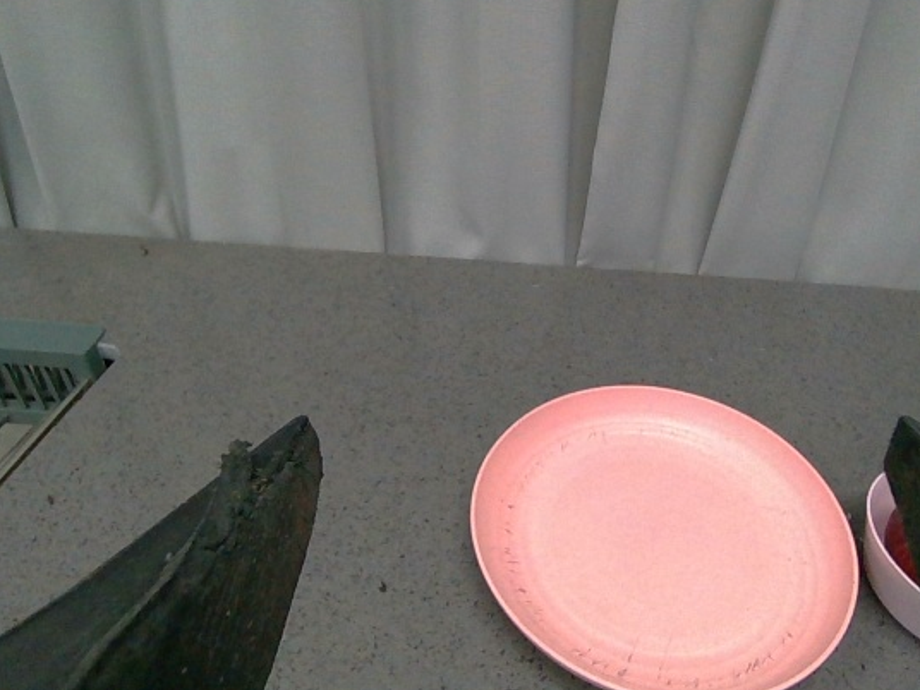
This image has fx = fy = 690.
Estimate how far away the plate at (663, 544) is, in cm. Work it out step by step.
Real size ~ 22.0 cm
Edges: (476, 484), (851, 609)
Size in pixels = sqrt((851 - 476)**2 + (609 - 484)**2) = 395 px
Depth = focal length * real size / size in pixels = 690 * 22.0 / 395 = 38.4 cm
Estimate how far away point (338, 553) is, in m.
0.406
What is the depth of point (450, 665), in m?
0.354
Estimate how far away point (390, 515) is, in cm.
43.1
